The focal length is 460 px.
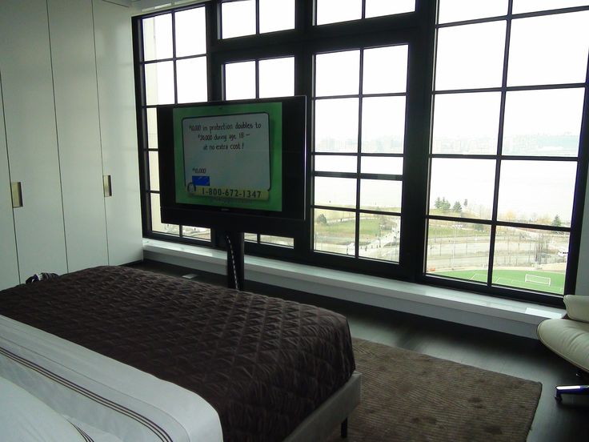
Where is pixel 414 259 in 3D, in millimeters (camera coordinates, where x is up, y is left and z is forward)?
(-303, -955, 3664)

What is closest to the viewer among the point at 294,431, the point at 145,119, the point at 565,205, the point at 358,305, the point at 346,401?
the point at 294,431

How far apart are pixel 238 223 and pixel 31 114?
2202 millimetres

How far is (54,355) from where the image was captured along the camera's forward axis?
157 cm

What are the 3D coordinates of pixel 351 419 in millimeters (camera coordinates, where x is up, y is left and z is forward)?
(-993, -286, 2293)

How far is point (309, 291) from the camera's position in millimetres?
4043

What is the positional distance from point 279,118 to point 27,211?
2540 mm

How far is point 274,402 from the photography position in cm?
157

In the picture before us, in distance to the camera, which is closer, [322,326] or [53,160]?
[322,326]

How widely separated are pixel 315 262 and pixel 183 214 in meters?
1.30

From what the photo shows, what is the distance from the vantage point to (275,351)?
67.1 inches

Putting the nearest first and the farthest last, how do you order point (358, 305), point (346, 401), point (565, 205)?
1. point (346, 401)
2. point (565, 205)
3. point (358, 305)

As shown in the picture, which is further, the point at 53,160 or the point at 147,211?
the point at 147,211

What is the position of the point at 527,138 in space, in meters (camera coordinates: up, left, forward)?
(0.56, -1.59, 3.12)

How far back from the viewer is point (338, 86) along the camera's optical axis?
12.7 feet

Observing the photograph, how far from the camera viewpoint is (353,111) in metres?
3.83

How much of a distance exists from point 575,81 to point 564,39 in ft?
0.92

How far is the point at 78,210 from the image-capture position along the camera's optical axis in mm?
4449

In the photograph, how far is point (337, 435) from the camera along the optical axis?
7.12 feet

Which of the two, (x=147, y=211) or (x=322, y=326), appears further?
(x=147, y=211)

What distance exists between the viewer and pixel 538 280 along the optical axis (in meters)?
3.21

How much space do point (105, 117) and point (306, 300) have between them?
2710 millimetres

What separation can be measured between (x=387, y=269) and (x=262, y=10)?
2582 millimetres
